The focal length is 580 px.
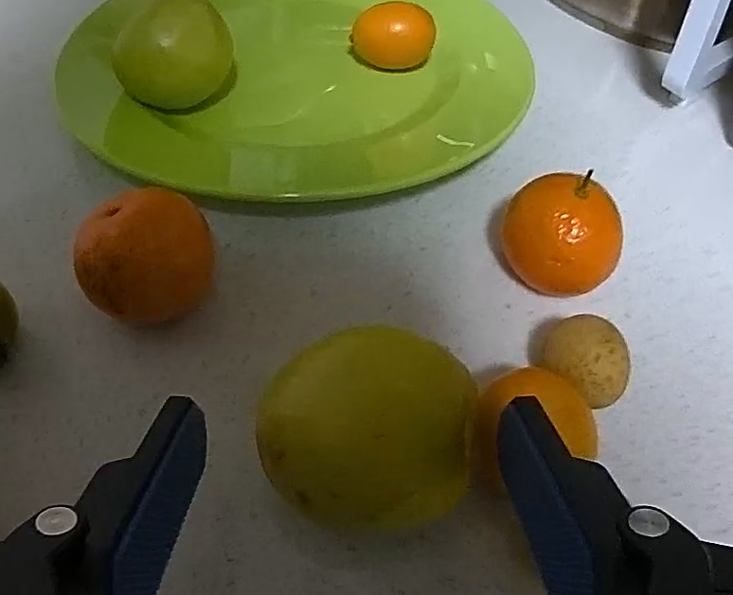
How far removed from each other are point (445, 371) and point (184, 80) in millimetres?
155

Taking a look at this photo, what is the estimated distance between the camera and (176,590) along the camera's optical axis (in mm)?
127

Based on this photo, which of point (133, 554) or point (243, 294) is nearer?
point (133, 554)

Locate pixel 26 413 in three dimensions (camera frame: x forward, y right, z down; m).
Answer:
(0.149, -0.100, 0.036)

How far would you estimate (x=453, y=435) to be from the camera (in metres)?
0.117

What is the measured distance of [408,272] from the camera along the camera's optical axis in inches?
7.61

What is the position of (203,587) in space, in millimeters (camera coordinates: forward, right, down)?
(129, -40, 73)

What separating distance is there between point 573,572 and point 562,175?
0.134 m

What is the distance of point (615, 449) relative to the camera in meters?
0.159

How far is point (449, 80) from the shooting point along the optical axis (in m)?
0.248

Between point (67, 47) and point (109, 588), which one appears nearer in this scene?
point (109, 588)

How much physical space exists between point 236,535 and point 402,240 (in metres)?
0.112

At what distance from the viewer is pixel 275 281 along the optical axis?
0.186m

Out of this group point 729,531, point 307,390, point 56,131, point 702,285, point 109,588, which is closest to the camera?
point 109,588

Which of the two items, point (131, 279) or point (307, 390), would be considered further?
point (131, 279)

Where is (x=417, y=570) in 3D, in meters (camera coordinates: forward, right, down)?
(0.137, 0.013, 0.070)

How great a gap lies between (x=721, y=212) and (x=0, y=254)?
0.976 ft

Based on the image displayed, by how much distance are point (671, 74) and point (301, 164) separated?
0.193 m

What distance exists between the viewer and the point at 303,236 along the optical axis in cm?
19.8

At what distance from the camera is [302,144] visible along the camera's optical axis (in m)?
0.219

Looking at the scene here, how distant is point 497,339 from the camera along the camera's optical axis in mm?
180

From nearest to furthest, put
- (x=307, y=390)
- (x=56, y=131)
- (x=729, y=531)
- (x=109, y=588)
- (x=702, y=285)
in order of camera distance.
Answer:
(x=109, y=588) → (x=307, y=390) → (x=729, y=531) → (x=702, y=285) → (x=56, y=131)

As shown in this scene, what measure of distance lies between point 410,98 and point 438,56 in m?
0.039
